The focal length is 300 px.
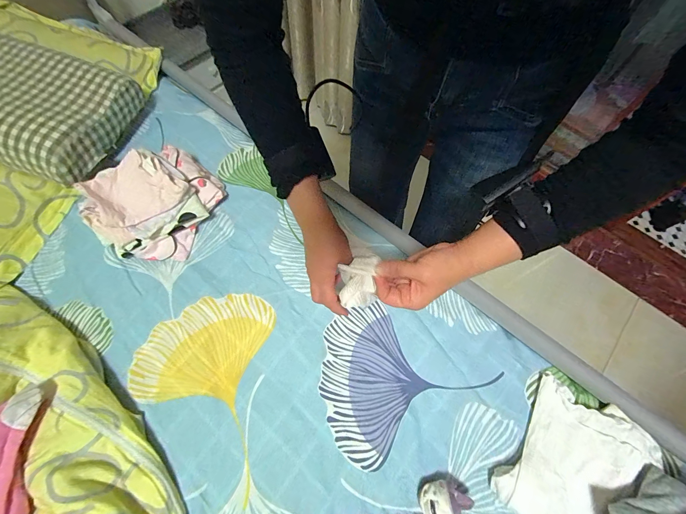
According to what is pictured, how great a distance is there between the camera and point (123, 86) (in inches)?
25.92

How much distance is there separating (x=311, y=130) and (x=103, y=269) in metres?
0.54

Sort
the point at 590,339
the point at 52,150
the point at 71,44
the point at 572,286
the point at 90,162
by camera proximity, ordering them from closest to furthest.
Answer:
the point at 52,150, the point at 90,162, the point at 71,44, the point at 590,339, the point at 572,286

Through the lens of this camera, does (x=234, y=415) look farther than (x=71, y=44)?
No

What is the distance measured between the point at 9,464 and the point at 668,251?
190.1 centimetres

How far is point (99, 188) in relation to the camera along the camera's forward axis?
577 millimetres

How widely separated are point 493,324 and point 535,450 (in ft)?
0.64

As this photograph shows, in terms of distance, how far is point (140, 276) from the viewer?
60.8cm

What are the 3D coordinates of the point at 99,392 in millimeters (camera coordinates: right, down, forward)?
(-391, 217, 484)

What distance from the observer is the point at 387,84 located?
0.43 metres

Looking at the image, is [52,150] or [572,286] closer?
[52,150]

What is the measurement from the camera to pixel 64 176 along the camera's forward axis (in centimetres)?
59.5

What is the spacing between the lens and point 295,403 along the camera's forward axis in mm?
518

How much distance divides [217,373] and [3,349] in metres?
0.33

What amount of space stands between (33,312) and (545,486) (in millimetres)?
875

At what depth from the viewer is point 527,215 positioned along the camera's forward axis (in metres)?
0.32

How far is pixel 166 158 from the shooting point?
63.5cm

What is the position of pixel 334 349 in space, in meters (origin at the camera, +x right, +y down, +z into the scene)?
(-0.016, 0.171, 0.558)

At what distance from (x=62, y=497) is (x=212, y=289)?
0.34 m

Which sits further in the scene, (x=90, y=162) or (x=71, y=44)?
(x=71, y=44)

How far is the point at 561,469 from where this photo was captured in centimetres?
43.1

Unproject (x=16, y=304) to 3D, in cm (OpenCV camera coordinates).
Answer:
(-58.0, 8.4, 53.5)

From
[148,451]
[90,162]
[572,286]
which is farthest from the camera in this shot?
[572,286]
